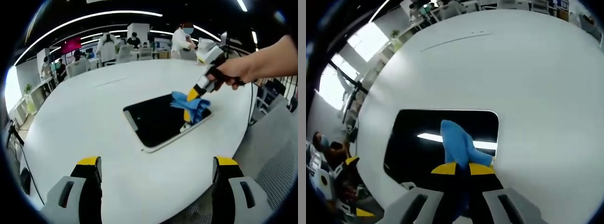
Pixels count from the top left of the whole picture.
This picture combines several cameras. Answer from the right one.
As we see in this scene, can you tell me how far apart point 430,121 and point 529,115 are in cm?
16.3

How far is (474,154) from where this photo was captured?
112mm

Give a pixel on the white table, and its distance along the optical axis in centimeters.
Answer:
(517, 78), 16.0 centimeters

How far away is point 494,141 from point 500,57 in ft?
0.60

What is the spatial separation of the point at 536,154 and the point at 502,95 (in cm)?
10.7

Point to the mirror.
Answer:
(417, 148)

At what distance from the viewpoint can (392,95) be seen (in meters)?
0.31

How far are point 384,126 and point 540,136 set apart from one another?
1.160ft

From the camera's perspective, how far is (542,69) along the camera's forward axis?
14.5 centimetres

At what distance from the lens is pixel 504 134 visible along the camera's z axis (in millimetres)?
131

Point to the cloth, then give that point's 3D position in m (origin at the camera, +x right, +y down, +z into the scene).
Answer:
(460, 145), at (0.006, 0.038, 0.115)

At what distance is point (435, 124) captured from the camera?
0.18 meters

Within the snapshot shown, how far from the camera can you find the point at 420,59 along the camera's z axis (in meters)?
0.35

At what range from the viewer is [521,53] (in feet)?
0.60

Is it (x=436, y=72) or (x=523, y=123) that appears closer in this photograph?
(x=523, y=123)

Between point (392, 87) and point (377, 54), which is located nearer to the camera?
point (392, 87)

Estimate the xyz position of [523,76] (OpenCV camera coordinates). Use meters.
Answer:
(0.125, -0.066, 0.157)

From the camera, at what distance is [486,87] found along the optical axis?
0.18 meters

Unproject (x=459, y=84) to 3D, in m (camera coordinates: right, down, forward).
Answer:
(0.009, -0.056, 0.206)

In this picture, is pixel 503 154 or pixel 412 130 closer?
pixel 503 154
